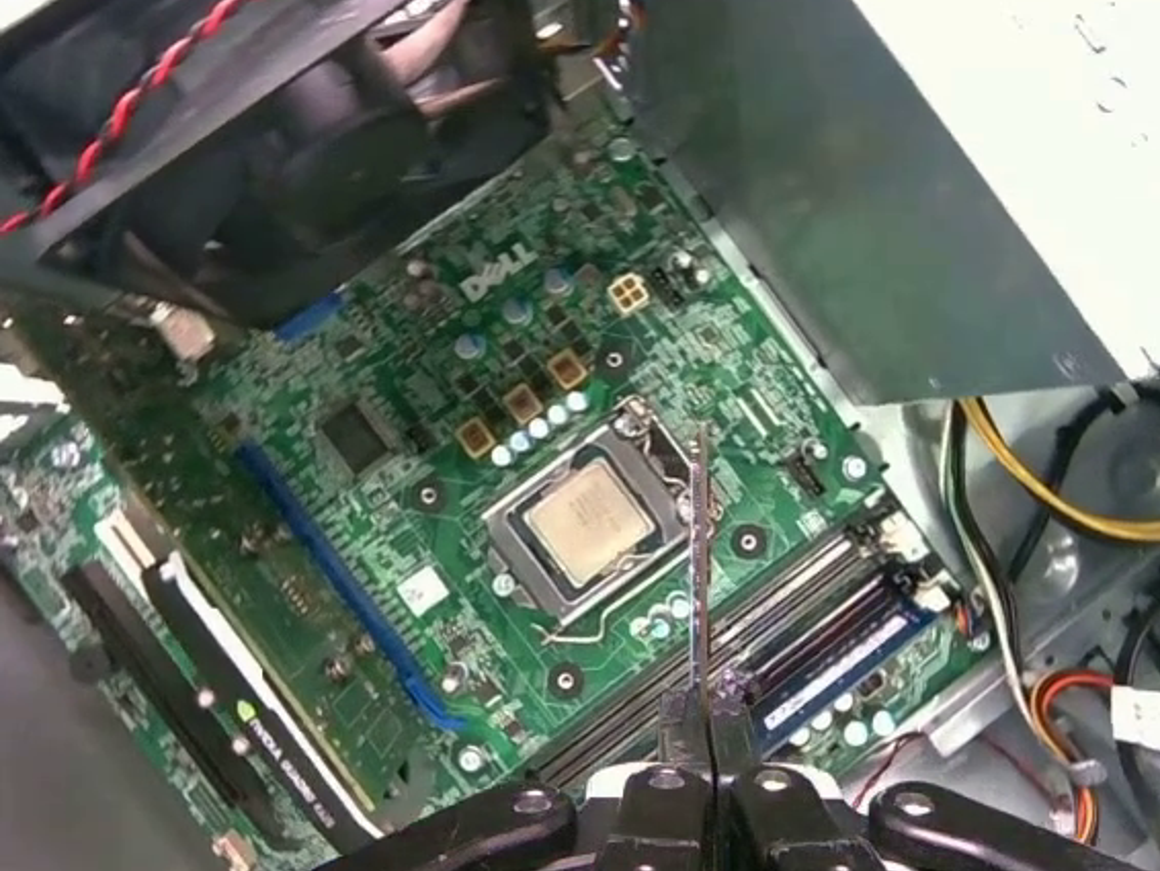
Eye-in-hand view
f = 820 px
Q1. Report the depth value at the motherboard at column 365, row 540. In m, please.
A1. Around 0.263 metres

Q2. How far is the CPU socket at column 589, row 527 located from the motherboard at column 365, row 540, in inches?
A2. Around 2.9 inches

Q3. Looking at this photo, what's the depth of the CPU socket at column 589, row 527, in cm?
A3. Around 26.1 centimetres

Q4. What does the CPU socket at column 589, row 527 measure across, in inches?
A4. Around 2.6 inches

